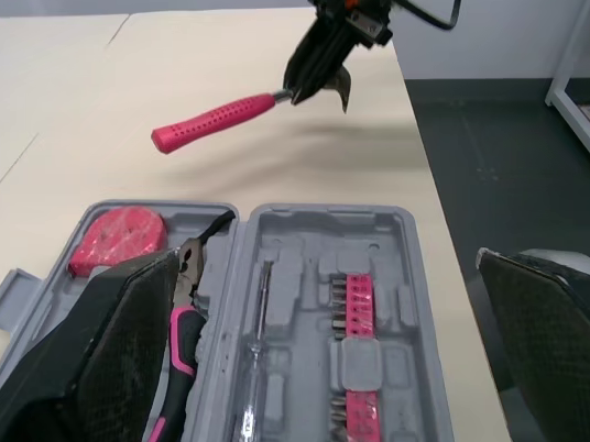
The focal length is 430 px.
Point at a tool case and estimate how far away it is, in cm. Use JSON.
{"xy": [317, 244], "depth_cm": 31.2}
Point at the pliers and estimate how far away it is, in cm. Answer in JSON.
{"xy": [187, 321], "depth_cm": 26.1}
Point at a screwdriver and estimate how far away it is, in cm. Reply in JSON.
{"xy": [249, 420], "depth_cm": 22.3}
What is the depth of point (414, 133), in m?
0.417
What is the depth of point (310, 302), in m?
0.276
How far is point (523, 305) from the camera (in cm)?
8.4
